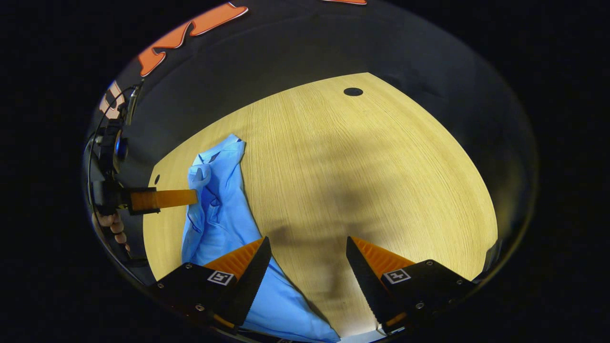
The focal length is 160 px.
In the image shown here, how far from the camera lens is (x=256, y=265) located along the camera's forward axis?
0.323 ft

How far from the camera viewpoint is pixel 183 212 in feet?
0.936

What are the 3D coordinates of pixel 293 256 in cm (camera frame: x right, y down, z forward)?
(-1.7, 13.0, 18.8)

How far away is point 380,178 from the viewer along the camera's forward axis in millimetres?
210

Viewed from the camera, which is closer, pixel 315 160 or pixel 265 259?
pixel 265 259

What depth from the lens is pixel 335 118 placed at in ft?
0.988

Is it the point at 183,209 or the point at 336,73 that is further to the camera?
the point at 336,73

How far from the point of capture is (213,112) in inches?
16.75

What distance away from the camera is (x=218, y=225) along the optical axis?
0.236m

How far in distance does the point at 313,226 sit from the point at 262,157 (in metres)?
0.186

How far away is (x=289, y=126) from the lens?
1.077ft

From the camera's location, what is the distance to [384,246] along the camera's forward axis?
0.161 meters

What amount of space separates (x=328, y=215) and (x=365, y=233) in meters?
0.060

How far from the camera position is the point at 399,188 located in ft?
0.633

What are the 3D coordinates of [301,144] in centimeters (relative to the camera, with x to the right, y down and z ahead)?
(-0.8, -6.7, 28.8)

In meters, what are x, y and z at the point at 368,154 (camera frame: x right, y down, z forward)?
(0.104, -0.039, 0.237)

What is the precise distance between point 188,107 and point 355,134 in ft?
1.741

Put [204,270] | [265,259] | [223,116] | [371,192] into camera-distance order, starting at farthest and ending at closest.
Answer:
[223,116] > [371,192] > [265,259] > [204,270]

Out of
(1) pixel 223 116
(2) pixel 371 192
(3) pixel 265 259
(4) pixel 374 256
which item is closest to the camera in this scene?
(4) pixel 374 256

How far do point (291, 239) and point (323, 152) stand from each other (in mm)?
171

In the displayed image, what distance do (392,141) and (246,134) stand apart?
13.38 inches

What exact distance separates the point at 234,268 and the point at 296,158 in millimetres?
225

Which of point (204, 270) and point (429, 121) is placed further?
point (429, 121)
